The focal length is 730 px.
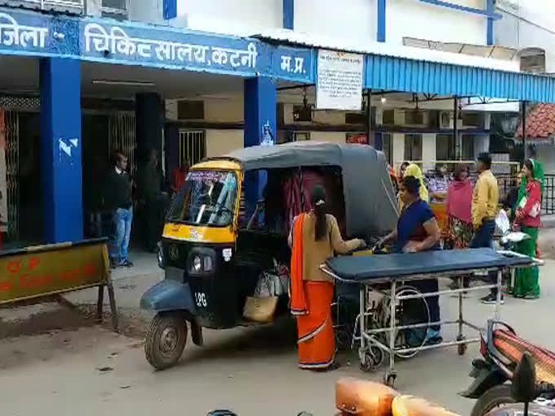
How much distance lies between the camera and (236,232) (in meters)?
6.81

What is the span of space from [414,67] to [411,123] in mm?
8265

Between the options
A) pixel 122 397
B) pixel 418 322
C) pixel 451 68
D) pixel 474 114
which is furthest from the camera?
pixel 474 114

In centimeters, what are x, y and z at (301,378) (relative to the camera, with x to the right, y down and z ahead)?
(21, 150, 645)

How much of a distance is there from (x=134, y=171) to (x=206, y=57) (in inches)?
216

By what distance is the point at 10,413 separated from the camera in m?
5.61

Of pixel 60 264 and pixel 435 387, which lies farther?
pixel 60 264

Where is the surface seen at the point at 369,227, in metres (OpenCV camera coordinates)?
(0.96, 0.21, 7.68)

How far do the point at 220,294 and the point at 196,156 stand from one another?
34.2ft

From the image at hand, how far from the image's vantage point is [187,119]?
16817 mm

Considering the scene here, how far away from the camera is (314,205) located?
21.2 feet

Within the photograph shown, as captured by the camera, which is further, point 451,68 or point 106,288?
point 451,68

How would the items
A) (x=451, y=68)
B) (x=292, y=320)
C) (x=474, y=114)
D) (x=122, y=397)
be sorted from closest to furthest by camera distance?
(x=122, y=397)
(x=292, y=320)
(x=451, y=68)
(x=474, y=114)

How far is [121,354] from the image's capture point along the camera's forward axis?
7.24 m

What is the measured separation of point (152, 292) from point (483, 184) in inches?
200

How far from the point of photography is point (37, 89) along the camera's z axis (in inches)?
558

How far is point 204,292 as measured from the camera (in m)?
6.69

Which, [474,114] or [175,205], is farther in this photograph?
[474,114]

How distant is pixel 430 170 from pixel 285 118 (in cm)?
377

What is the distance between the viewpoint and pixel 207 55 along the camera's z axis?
10425 mm

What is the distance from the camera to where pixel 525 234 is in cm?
1009

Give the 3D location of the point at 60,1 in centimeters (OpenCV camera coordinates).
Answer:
(-310, -295, 1040)

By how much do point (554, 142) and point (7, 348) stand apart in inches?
759
